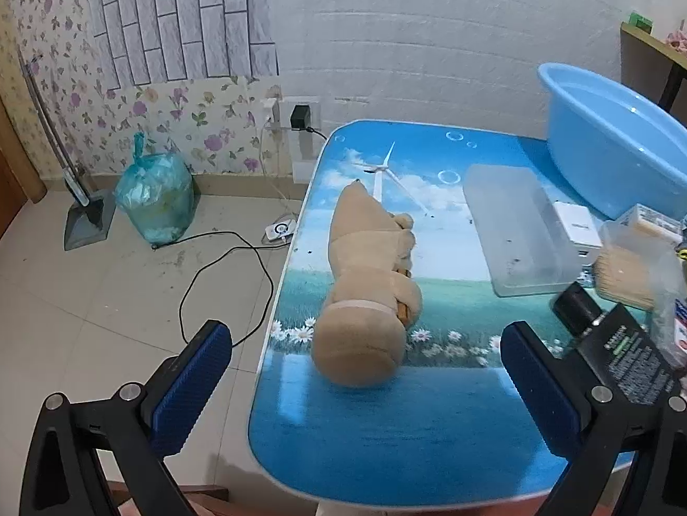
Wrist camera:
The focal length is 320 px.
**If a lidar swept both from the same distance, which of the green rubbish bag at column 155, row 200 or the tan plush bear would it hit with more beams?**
The green rubbish bag

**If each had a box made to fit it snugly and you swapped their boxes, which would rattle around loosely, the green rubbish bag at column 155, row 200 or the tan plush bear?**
The tan plush bear

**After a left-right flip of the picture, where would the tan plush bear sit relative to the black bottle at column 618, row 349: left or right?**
Right

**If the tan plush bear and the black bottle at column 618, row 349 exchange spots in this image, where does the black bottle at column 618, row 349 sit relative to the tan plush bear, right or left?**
Left

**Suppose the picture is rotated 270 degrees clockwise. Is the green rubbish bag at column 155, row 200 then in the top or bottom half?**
Bottom

